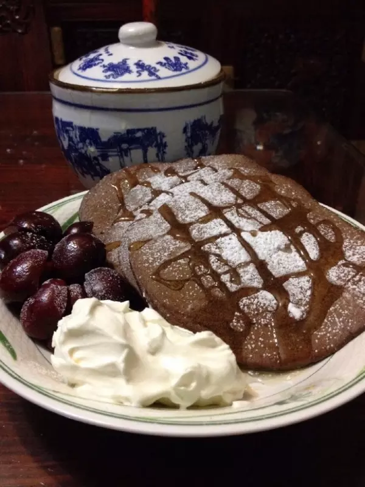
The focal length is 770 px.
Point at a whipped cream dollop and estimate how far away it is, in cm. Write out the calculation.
Pixel: (142, 358)
Edge pixels: (55, 336), (244, 383)
Apparent span = sqrt((244 - 55)**2 + (383 - 336)**2) = 195 px
Actual span ~ 10.1 cm
Distance from the camera = focal length * actual span / apparent span = 770 * 10.1 / 195 = 39.9 cm
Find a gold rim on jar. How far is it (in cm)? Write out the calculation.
Pixel: (131, 89)
Edge pixels: (50, 82), (224, 80)
Apparent span = sqrt((224 - 50)**2 + (82 - 80)**2) = 174 px
Actual span ~ 12.7 cm
Distance from the camera = focal length * actual span / apparent span = 770 * 12.7 / 174 = 56.2 cm
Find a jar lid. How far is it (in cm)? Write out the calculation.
Pixel: (140, 63)
Edge pixels: (59, 72), (217, 61)
Apparent span = sqrt((217 - 59)**2 + (72 - 61)**2) = 158 px
Actual span ~ 11.6 cm
Distance from the camera = focal length * actual span / apparent span = 770 * 11.6 / 158 = 56.5 cm
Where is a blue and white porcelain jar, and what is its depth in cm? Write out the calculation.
Pixel: (136, 103)
Edge pixels: (55, 125), (222, 81)
Apparent span = sqrt((222 - 55)**2 + (125 - 81)**2) = 173 px
Actual span ~ 12.7 cm
Distance from the camera = focal length * actual span / apparent span = 770 * 12.7 / 173 = 56.5 cm
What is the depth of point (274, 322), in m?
0.424
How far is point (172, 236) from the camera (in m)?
0.456
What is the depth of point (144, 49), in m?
0.569
